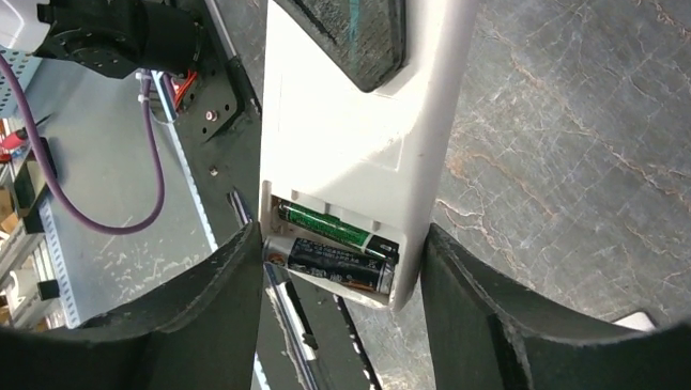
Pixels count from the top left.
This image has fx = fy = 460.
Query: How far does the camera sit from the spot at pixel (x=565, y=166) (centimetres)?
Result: 26.3 centimetres.
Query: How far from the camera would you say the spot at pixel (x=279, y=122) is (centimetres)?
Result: 13.3 centimetres.
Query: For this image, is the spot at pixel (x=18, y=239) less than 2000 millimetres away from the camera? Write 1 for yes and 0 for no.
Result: 1
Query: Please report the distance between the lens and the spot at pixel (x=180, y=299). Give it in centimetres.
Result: 8.6 centimetres.
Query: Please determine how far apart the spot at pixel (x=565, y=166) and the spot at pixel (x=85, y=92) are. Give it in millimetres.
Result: 607 millimetres.
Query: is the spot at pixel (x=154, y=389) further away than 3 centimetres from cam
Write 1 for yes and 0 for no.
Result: 1
